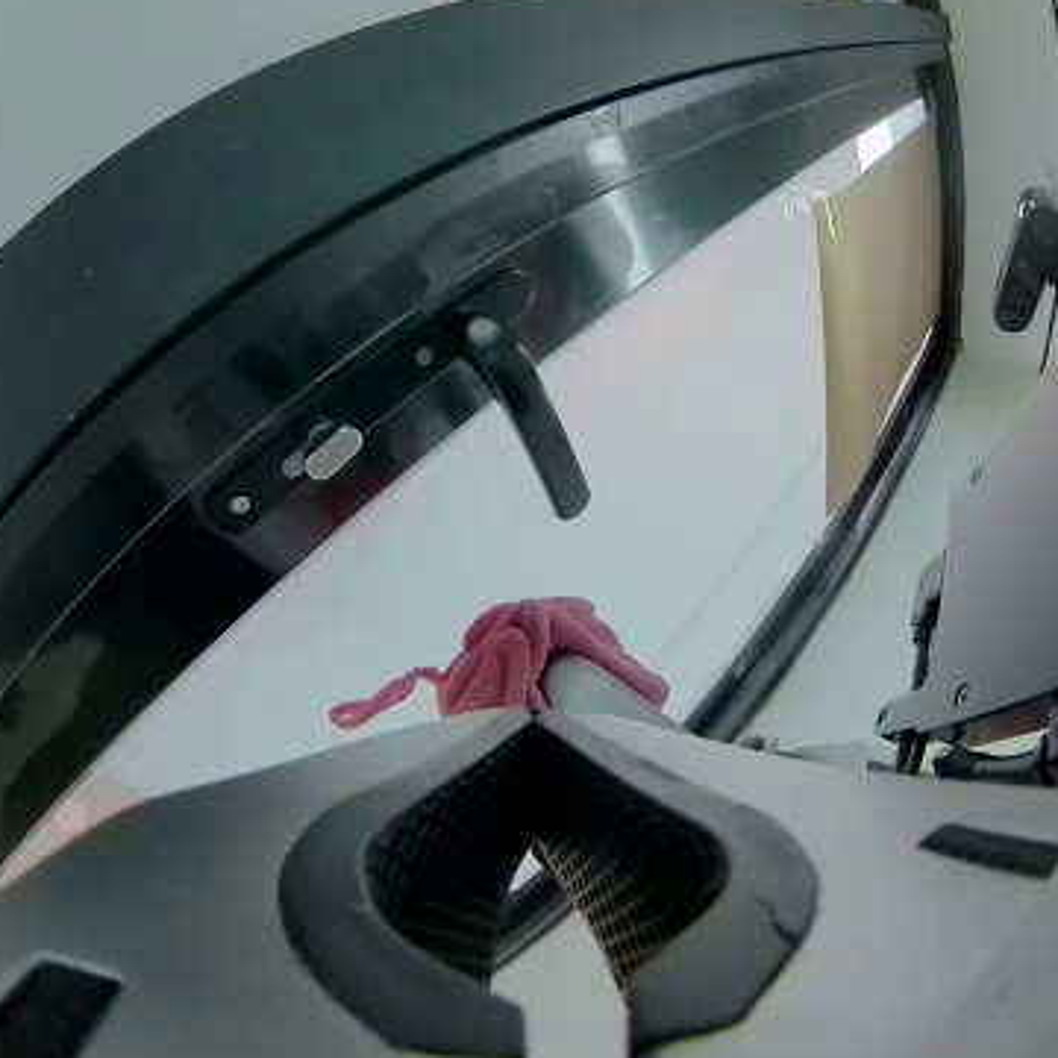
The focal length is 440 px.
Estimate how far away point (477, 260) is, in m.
0.19
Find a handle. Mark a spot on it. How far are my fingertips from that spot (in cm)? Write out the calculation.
Where the fingertips would meet: at (580, 673), depth ≈ 11.0 cm
Handle: at (524, 409), depth ≈ 21.4 cm
Forward = object depth - fingertip depth = 21.4 - 11.0 = 10.4 cm
Right of the fingertips ≈ -2.0 cm
Down from the fingertips ≈ -8.2 cm
Distance = √(forward² + right² + down²) = √(10.4² + (-2.0)² + (-8.2)²) = 13.4 cm
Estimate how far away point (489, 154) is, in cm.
17.3
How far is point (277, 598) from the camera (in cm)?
24.2
